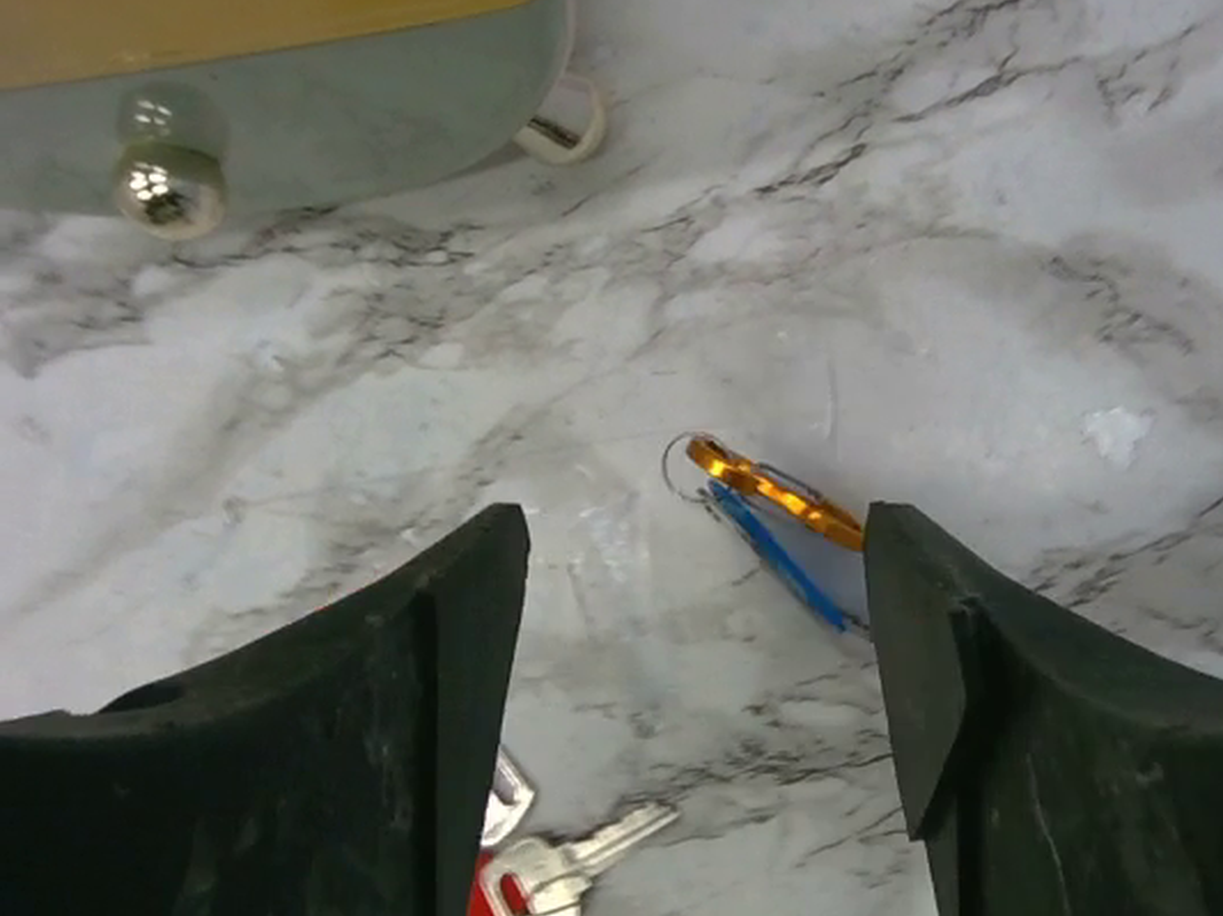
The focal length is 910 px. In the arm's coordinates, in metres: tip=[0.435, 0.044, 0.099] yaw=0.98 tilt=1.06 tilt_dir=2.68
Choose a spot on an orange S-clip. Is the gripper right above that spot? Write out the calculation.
Orange S-clip: pixel (744, 474)
Where the gripper would land: (778, 531)
Gap right in the image ≈ -0.008 m
Gap up in the image ≈ 0.015 m
Image right, in the arm's axes = (cos(yaw), sin(yaw)) = (cos(0.98), sin(0.98)) = (0.557, 0.830)
Image up, in the arm's axes = (-sin(yaw), cos(yaw)) = (-0.830, 0.557)
Move = gap right * image right + gap up * image up = -0.008 * (0.557, 0.830) + 0.015 * (-0.830, 0.557) = (-0.017, 0.002) m
Goal = tip + move = (0.435, 0.044) + (-0.017, 0.002) = (0.418, 0.046) m
Distance to move = sqrt((-0.017)^2 + 0.002^2) = 0.017 m
Lined up (within 0.02 m)? 0.017 < 0.02, so yes
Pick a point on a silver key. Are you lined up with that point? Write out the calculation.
Silver key: pixel (556, 875)
Where the gripper would land: (778, 531)
Gap right in the image ≈ -0.059 m
Gap up in the image ≈ -0.085 m
Image right, in the arm's axes = (cos(yaw), sin(yaw)) = (cos(0.98), sin(0.98)) = (0.557, 0.830)
Image up, in the arm's axes = (-sin(yaw), cos(yaw)) = (-0.830, 0.557)
Move = gap right * image right + gap up * image up = -0.059 * (0.557, 0.830) + (-0.085) * (-0.830, 0.557) = (0.038, -0.096) m
Goal = tip + move = (0.435, 0.044) + (0.038, -0.096) = (0.473, -0.052) m
Distance to move = sqrt(0.038^2 + (-0.096)^2) = 0.103 m
Lined up (within 0.02 m)? 0.103 >= 0.02, so no
